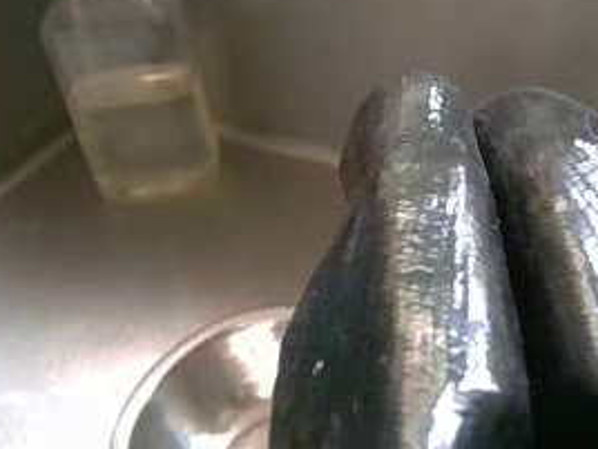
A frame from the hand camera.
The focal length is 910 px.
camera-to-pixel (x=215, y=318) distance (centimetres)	49.5
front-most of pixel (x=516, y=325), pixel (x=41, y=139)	pixel (x=516, y=325)
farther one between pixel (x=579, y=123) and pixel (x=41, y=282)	pixel (x=41, y=282)
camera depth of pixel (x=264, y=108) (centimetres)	58.0
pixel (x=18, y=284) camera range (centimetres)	52.7
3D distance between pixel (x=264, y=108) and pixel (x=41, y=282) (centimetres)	17.1
